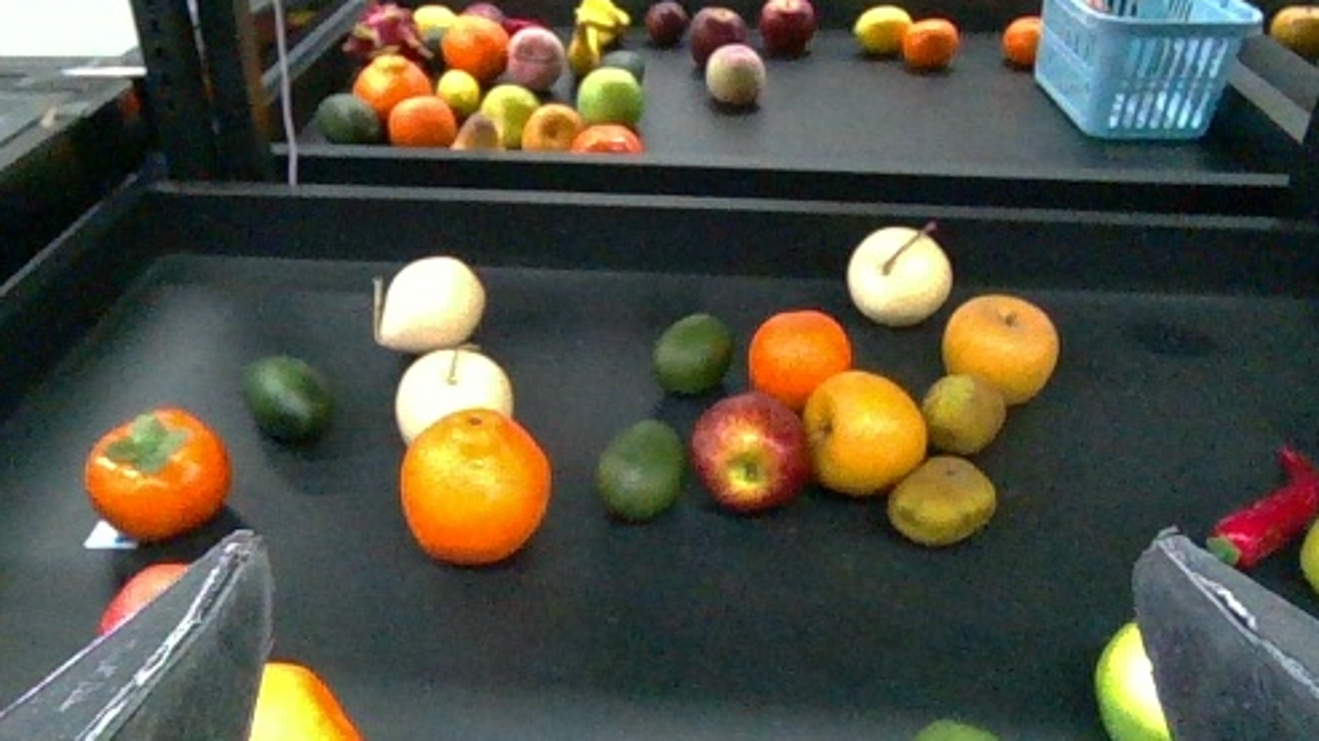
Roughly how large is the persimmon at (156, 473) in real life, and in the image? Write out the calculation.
True size ≈ 8.4 cm
Edges: (129, 419), (187, 534)
Size in the image = √((187 - 129)² + (534 - 419)²) = 129 px
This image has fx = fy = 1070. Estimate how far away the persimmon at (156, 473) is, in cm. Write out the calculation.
Distance = focal length · true size / size in the image = 1070 · 8.4 / 129 = 69.7 cm
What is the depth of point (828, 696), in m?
0.599
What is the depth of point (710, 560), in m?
0.690
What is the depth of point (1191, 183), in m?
1.073
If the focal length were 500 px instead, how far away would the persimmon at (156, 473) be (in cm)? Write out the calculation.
Distance = focal length · true size / size in the image = 500 · 8.4 / 129 = 32.6 cm
